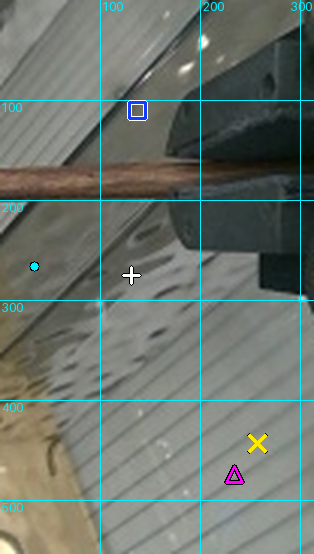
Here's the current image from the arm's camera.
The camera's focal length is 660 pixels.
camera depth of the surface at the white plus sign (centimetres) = 21.1
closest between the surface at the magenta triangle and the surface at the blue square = surface at the blue square
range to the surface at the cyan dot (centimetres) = 24.8
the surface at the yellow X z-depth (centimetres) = 23.7
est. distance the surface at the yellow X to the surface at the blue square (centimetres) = 12.5
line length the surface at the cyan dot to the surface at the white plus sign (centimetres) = 5.3
